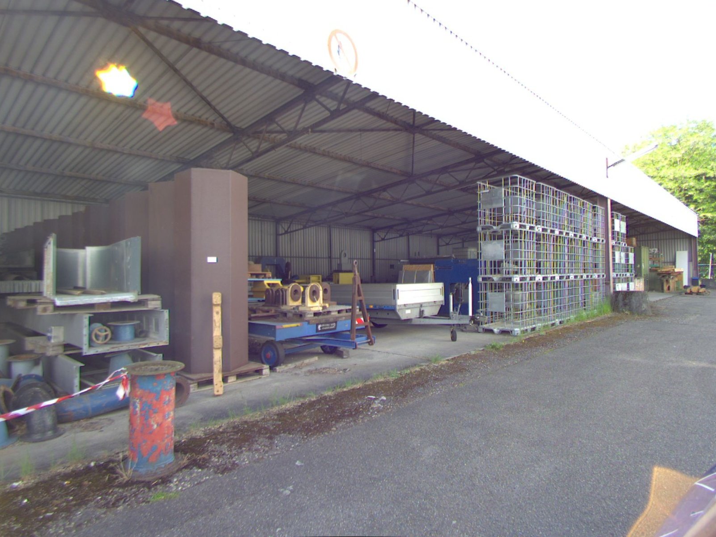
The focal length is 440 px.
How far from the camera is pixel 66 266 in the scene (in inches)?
255

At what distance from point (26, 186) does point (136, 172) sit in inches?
156

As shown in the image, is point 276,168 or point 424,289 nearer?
point 424,289

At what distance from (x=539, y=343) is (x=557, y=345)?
0.36 meters

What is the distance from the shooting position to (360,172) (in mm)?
16293

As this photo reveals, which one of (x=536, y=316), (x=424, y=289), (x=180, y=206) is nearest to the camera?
(x=180, y=206)

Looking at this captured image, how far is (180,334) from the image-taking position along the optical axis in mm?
5707

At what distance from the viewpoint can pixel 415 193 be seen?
67.2 ft

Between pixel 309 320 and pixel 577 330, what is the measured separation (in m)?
7.33

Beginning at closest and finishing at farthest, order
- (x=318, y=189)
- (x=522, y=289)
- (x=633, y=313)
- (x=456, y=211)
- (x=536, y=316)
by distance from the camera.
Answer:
(x=522, y=289) < (x=536, y=316) < (x=633, y=313) < (x=318, y=189) < (x=456, y=211)

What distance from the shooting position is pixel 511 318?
11.5 meters

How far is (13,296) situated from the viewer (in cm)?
604

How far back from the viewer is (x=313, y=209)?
20.6m

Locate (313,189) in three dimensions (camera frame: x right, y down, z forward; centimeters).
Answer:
(-181, -311, 1796)

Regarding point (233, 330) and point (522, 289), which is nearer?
point (233, 330)

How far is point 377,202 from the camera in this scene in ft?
70.5

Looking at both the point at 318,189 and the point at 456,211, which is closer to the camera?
the point at 318,189

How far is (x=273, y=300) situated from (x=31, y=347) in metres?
3.48

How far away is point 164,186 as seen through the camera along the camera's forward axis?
6.29m

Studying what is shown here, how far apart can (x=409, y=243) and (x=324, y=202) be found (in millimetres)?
11699

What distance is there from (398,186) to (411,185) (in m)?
0.57

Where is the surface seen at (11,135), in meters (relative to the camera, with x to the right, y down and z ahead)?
(-8.40, -3.10, 10.64)

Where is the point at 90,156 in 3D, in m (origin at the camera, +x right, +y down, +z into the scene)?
(-7.50, -3.03, 12.31)
